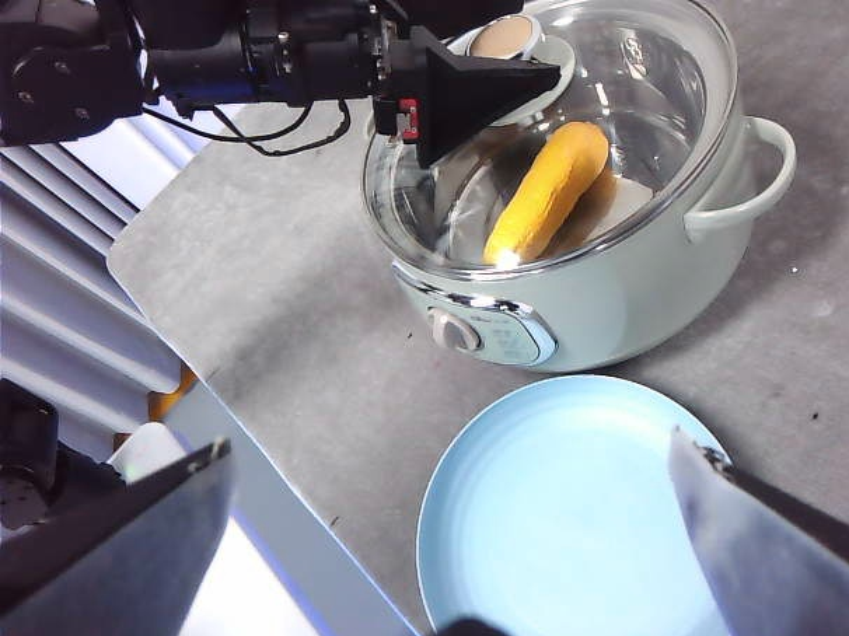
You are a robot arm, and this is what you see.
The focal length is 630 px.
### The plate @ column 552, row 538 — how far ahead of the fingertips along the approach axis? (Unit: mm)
207 millimeters.

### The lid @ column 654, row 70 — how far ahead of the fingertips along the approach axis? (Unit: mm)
333 millimeters.

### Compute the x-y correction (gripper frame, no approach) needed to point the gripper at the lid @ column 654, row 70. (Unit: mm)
128 millimeters right, 83 millimeters up.

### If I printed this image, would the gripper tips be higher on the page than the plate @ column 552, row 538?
Yes.

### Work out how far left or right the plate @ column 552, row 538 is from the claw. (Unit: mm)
59 millimeters right.

